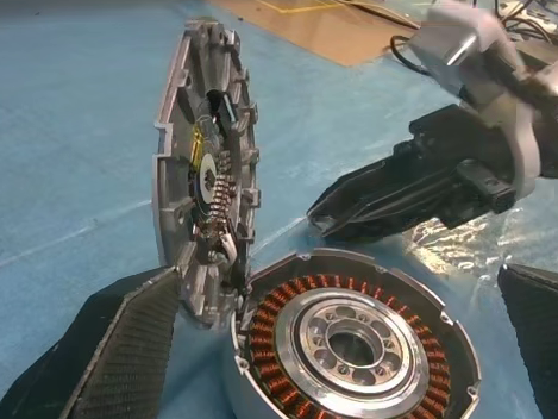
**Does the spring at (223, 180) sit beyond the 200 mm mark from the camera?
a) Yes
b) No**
b

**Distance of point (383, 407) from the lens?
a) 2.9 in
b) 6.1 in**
b

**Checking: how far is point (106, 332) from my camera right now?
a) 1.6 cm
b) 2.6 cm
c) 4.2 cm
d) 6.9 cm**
d

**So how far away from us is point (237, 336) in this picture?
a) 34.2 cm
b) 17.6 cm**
b

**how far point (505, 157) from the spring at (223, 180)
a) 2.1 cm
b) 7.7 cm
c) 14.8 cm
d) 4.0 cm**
c

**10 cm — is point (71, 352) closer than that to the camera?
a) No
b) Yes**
b

